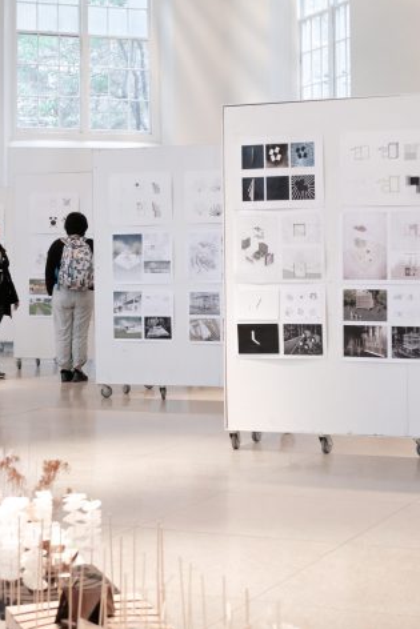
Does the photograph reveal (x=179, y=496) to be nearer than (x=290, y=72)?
Yes

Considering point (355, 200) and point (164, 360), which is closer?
point (355, 200)

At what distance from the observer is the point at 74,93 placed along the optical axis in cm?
2423

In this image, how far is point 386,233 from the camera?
8.47 m

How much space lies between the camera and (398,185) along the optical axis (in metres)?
8.41

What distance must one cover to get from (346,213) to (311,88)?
1397 cm

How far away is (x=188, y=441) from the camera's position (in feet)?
32.2

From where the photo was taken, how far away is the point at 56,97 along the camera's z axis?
24.1 metres

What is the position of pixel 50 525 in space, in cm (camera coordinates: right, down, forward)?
(-71, 94, 567)

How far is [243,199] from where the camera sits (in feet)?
28.9

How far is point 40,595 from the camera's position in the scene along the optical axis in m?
4.88

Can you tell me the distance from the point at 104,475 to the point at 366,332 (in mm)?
1977

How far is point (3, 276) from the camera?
1545 cm

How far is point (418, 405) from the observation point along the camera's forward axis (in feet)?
27.6

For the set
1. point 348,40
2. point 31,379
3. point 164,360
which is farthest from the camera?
point 348,40

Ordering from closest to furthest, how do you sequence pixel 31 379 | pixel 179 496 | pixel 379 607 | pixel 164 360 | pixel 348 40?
pixel 379 607 → pixel 179 496 → pixel 164 360 → pixel 31 379 → pixel 348 40

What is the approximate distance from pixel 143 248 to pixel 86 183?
4268 millimetres

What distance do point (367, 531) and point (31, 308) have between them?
447 inches

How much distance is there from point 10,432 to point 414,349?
3.63m

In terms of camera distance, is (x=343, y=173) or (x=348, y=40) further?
(x=348, y=40)

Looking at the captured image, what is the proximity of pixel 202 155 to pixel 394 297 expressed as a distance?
414cm

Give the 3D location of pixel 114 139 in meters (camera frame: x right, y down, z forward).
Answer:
(-1.80, -3.29, 24.21)

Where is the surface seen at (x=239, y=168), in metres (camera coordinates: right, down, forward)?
(0.20, -1.00, 8.84)
